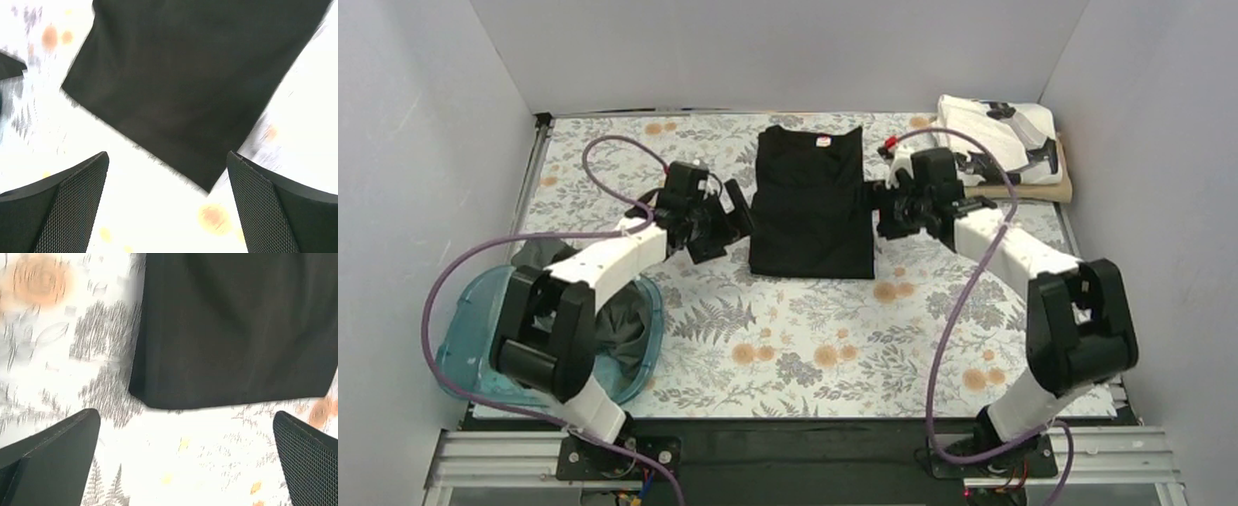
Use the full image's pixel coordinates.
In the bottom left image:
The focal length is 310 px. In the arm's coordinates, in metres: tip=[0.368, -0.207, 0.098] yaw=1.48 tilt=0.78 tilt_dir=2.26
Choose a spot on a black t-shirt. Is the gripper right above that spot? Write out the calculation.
Black t-shirt: pixel (256, 289)
Where the gripper would land: (117, 370)
Offset right in the image ≈ 0.097 m
Offset up in the image ≈ 0.051 m
Image right, in the arm's axes = (cos(yaw), sin(yaw)) = (cos(1.48), sin(1.48)) = (0.091, 0.996)
Image up, in the arm's axes = (-sin(yaw), cos(yaw)) = (-0.996, 0.091)
Move = offset right × image right + offset up × image up = 0.097 × (0.091, 0.996) + 0.051 × (-0.996, 0.091) = (-0.042, 0.101) m
New position = tip + move = (0.368, -0.207) + (-0.042, 0.101) = (0.326, -0.106) m
Distance to move = √((-0.042)² + 0.101²) = 0.109 m
Lined up (within 0.02 m)? 0.109 ≥ 0.02, so no
